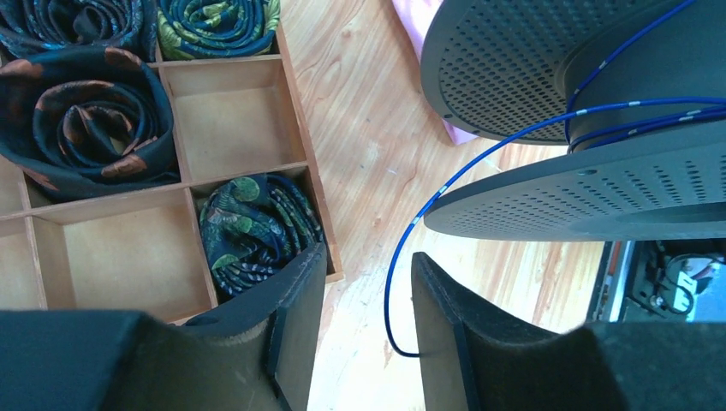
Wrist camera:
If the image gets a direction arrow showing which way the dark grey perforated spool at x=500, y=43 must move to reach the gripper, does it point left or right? left
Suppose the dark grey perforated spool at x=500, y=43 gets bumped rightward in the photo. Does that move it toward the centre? no
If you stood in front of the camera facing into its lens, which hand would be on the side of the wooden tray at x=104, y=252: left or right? right
